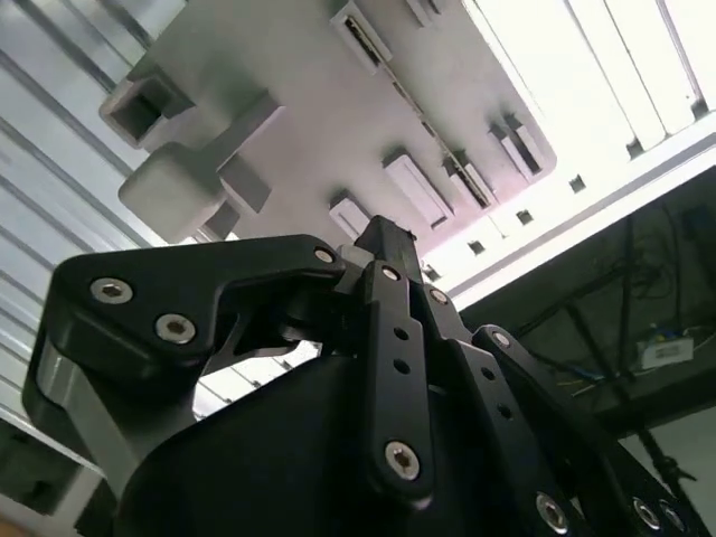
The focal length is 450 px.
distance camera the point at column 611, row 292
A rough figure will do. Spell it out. one hundred twenty-six centimetres
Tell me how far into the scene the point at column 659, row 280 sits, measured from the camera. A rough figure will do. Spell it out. one hundred twenty-six centimetres
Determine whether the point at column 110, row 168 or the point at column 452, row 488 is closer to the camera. the point at column 452, row 488
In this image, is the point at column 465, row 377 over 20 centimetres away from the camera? nope
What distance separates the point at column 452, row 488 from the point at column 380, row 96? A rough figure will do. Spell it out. twenty-four centimetres
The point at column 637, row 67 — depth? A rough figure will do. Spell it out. twenty-six centimetres
